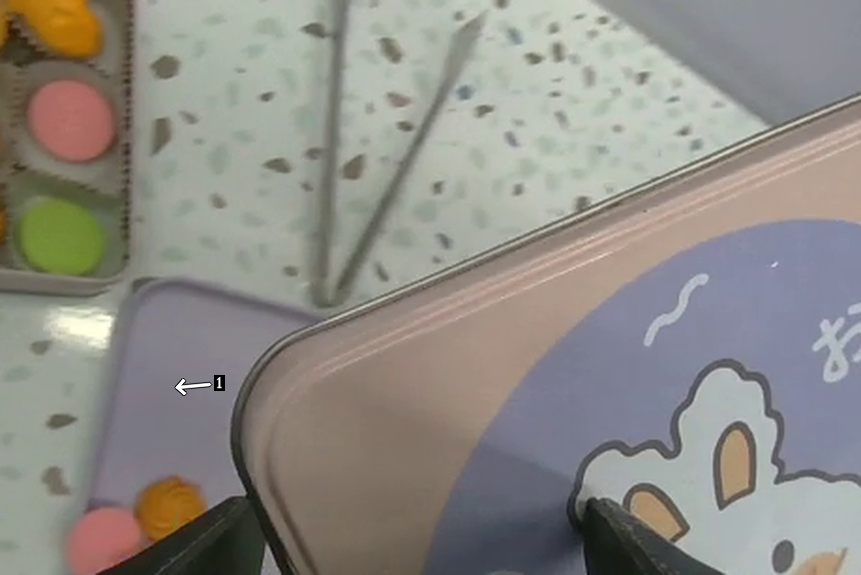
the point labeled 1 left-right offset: left by 6.7 inches
